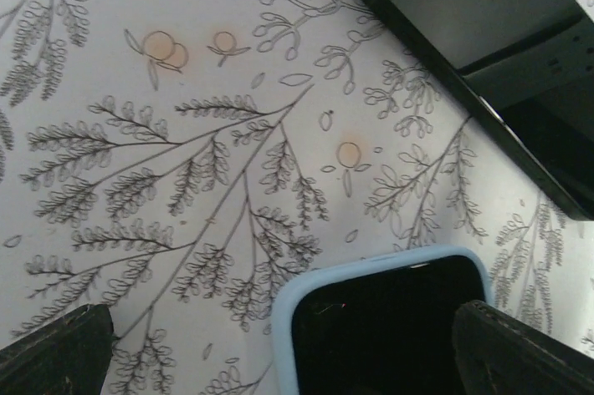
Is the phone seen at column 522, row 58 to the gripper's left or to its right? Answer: right
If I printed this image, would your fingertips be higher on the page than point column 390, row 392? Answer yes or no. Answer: yes
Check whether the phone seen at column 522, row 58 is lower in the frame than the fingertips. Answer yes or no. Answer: no
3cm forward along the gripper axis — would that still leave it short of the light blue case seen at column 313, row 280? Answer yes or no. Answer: no
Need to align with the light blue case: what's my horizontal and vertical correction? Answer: right 1cm, up 0cm
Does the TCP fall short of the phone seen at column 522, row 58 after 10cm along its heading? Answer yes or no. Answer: no
